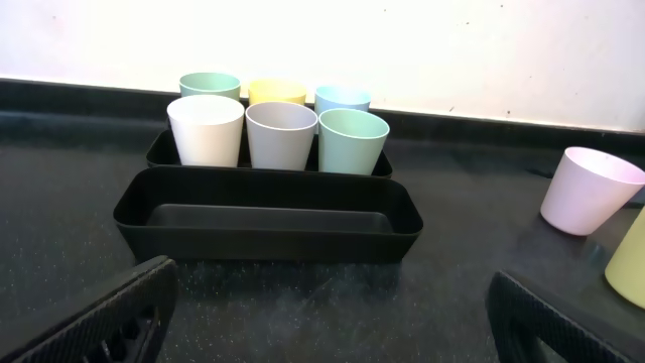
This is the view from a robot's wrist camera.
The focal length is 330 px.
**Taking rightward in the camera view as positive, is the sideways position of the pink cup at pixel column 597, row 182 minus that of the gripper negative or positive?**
positive

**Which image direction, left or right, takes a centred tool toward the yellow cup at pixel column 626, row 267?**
right

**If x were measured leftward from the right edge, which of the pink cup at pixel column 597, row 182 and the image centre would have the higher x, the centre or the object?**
the centre

